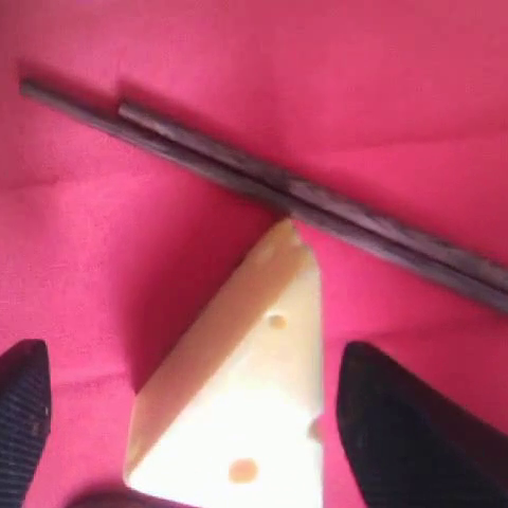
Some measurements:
offset to the cheese wedge at pixel (248,393), gripper frame (centimeters): right by 1.1, down by 0.1, back by 0.4
the brown chopsticks at pixel (279,189) axial distance ahead of gripper (centimeters): 3.1
end effector line-up move for the brown chopsticks at pixel (279,189) (centimeters): right by 2.2, up by 3.6
